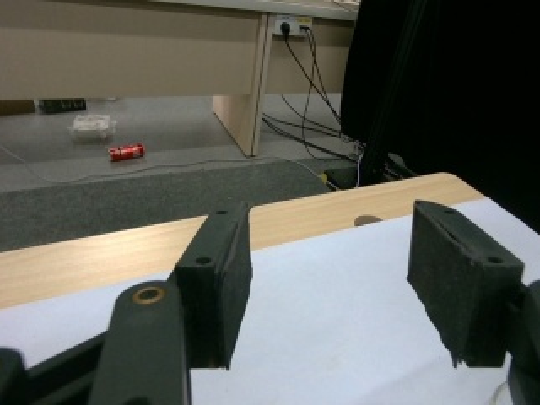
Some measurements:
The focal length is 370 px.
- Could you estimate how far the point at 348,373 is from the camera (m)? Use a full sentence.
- The range from the camera to the point at 348,373 is 0.292 metres.
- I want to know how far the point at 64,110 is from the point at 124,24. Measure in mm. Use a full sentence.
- distance from the point at 64,110 to the point at 124,24 is roughly 925 millimetres
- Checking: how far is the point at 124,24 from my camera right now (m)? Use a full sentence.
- Measured from the camera, the point at 124,24 is 1.308 metres away.
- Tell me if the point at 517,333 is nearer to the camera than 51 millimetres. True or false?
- false
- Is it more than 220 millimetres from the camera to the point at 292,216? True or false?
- true
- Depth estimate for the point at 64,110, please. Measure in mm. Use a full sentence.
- Looking through the camera, the point at 64,110 is about 2021 millimetres away.
